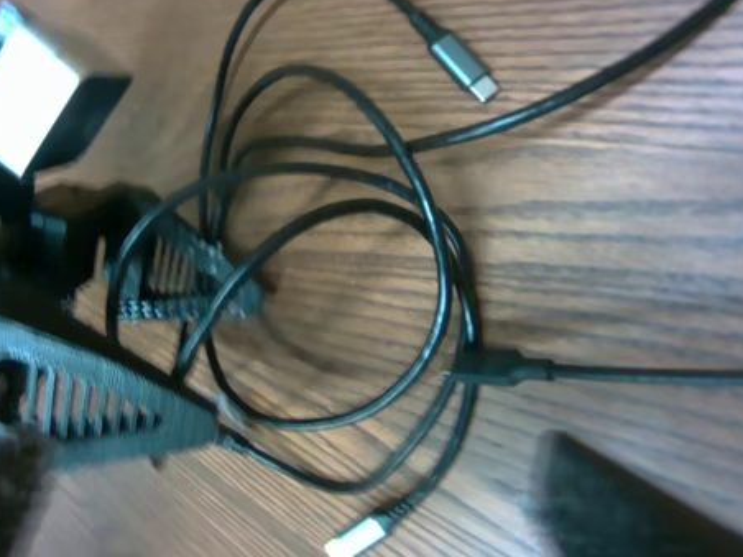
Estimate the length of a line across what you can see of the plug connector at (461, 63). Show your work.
True size ≈ 2.9 cm
Edges: (437, 39), (494, 96)
Size in pixels = sqrt((494 - 437)^2 + (96 - 39)^2) = 81 px
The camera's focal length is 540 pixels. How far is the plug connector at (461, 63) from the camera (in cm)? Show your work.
Depth = focal length * true size / size in pixels = 540 * 2.9 / 81 = 19.3 cm
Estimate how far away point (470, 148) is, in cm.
19.4
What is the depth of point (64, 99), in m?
0.15
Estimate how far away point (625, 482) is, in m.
0.07
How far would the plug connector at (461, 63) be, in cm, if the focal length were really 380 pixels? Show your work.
Depth = focal length * true size / size in pixels = 380 * 2.9 / 81 = 13.6 cm
